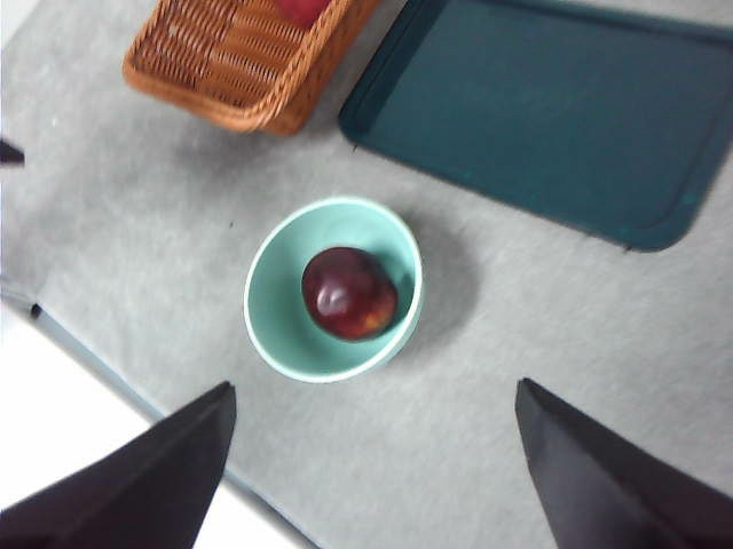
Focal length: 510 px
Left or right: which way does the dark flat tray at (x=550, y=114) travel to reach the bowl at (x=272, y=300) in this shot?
left
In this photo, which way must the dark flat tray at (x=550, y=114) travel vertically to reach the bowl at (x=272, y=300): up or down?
down
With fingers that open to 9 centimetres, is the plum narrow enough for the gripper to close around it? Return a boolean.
True
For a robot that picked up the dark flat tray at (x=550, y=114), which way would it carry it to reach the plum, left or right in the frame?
left
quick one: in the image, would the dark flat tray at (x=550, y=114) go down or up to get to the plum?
down
